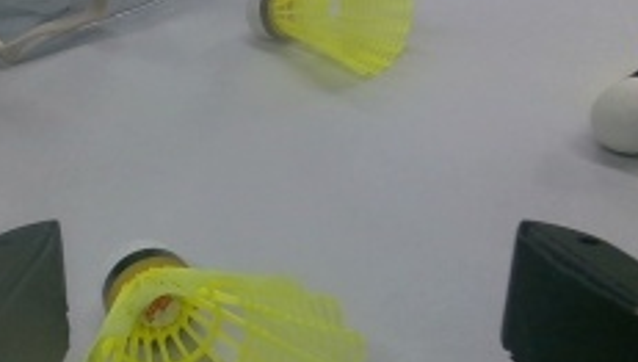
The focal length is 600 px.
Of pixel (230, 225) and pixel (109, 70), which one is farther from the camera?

pixel (109, 70)

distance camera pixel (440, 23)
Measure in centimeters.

33.3

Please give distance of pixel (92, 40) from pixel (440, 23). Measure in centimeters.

19.2

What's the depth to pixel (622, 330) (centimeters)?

7.7

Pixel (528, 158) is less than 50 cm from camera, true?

yes

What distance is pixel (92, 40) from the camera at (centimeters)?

33.4

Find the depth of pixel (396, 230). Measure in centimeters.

20.5

